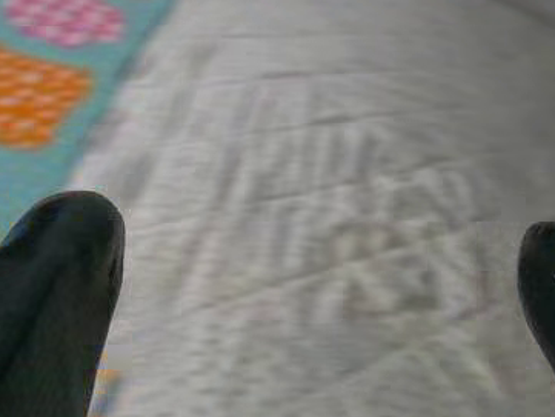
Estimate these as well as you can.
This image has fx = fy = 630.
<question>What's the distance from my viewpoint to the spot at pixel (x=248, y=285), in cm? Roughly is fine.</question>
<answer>Close to 54 centimeters.</answer>
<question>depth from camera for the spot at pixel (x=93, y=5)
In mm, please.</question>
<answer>Close to 753 millimeters.</answer>
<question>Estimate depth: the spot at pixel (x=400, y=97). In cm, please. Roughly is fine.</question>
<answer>88 centimeters from the camera.</answer>
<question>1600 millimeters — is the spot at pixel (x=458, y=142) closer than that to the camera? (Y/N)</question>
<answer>Y.</answer>
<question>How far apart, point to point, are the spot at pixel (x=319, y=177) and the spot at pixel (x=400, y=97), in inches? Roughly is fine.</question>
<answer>The distance is about 10 inches.</answer>
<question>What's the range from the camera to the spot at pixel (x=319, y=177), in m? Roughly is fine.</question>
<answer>It's about 0.68 meters away.</answer>
